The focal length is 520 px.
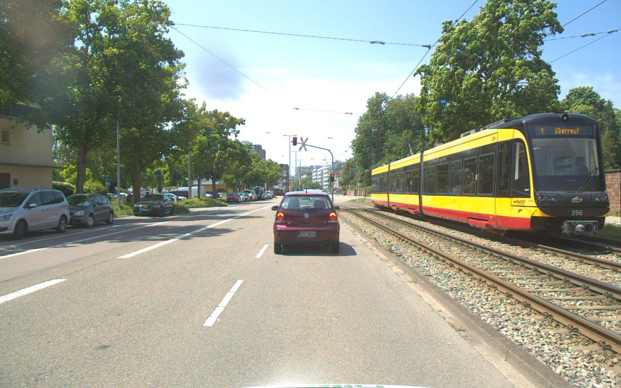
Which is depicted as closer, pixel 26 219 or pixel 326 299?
pixel 326 299

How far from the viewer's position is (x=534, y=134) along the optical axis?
1376 centimetres

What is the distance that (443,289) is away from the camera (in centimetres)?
772

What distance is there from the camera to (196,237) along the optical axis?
16.8 meters

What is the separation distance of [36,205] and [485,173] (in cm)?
1554

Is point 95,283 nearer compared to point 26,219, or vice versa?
point 95,283

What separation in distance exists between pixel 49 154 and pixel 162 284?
35.3m

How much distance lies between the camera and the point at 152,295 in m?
7.53

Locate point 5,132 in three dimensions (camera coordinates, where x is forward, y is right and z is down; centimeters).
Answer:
(3480, -2069, -372)

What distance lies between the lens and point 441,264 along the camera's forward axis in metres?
11.1

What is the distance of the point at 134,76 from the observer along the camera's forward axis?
29.9 metres

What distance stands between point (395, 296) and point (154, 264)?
5.45 metres

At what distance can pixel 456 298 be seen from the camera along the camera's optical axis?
7032 mm

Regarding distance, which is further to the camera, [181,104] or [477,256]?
[181,104]

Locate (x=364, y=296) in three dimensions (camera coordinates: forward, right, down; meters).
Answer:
(7.60, 0.72, 1.46)

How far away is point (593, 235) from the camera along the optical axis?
51.2ft

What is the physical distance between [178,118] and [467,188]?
27.5 m

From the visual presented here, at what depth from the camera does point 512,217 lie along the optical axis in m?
14.8

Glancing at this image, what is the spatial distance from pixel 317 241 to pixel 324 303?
5.07 meters

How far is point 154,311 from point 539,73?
121 ft

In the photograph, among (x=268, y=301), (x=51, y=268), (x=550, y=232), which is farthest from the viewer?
(x=550, y=232)

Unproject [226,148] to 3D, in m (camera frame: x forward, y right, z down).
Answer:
(70.51, -11.99, -5.50)

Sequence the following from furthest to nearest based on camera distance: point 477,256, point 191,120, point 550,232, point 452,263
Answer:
point 191,120 > point 550,232 > point 477,256 > point 452,263
